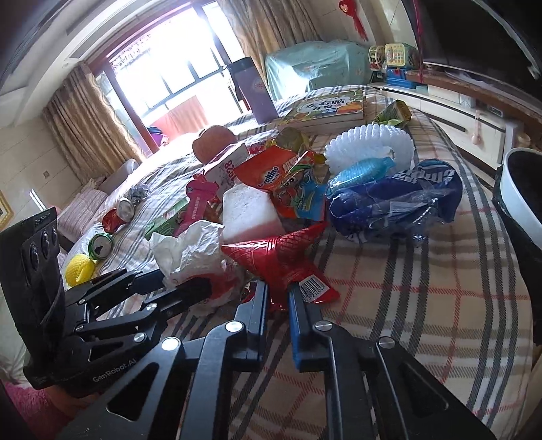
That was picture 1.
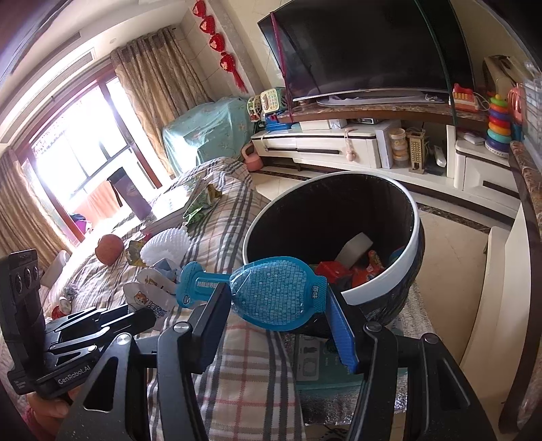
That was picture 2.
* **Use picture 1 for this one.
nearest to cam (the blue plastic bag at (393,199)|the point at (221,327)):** the point at (221,327)
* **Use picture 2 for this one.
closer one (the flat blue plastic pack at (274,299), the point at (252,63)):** the flat blue plastic pack at (274,299)
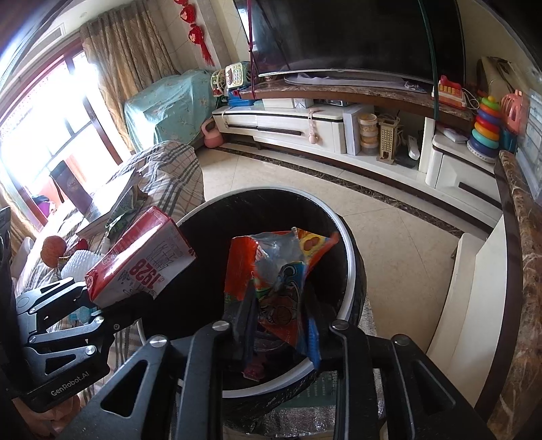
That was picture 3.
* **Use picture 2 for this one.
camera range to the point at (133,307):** 143 mm
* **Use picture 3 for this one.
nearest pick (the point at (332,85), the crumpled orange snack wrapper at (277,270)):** the crumpled orange snack wrapper at (277,270)
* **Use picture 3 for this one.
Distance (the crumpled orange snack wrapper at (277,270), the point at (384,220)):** 795 mm
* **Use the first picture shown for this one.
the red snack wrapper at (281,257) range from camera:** 123 mm
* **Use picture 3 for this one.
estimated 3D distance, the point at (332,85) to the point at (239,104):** 773 mm
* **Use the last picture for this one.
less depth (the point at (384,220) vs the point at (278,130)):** the point at (384,220)
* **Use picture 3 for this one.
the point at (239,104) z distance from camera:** 1285 mm
